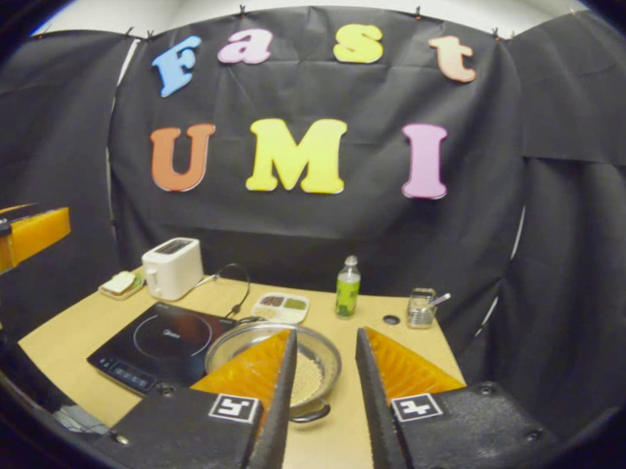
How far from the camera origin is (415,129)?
811mm

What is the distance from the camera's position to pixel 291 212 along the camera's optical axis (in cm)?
93.8

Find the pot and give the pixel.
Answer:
[308, 380]

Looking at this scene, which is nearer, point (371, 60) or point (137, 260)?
point (371, 60)

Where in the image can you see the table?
[322,457]

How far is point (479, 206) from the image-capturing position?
0.838 metres

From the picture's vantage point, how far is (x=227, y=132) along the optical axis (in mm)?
860

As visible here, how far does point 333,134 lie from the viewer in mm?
869

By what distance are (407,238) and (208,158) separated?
84.3 cm

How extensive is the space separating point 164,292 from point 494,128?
4.523 ft

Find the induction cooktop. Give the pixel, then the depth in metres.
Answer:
[163,344], 0.441 metres

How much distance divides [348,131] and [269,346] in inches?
35.52

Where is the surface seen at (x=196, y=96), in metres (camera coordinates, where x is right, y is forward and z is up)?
(-0.477, 0.809, 0.627)

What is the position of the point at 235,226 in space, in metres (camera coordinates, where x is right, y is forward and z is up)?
(-0.295, 0.942, 0.032)

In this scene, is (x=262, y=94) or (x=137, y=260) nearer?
(x=262, y=94)

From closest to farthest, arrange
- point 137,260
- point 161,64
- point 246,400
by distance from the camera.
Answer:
1. point 246,400
2. point 161,64
3. point 137,260

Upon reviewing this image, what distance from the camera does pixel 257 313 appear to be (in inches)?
27.17

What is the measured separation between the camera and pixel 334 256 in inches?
38.20

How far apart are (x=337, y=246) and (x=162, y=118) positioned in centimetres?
95.3

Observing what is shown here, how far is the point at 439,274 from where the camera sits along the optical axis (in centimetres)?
94.2
